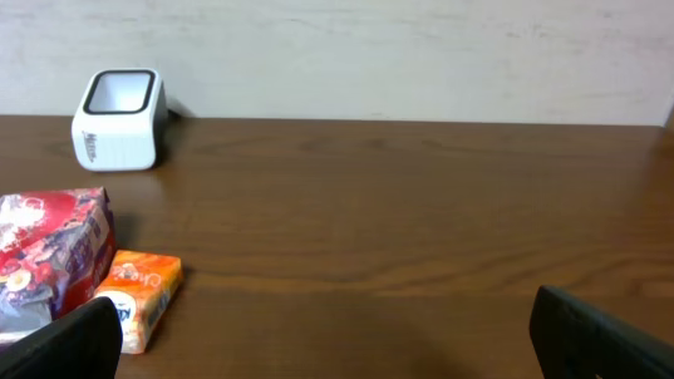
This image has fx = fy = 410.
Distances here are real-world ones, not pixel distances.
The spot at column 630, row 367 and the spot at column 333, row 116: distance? Around 54.7cm
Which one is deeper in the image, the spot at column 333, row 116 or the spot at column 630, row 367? The spot at column 333, row 116
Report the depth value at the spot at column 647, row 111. Around 61.8cm
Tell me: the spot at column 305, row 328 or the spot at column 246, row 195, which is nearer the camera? The spot at column 305, row 328
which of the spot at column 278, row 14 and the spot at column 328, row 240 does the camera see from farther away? The spot at column 278, row 14
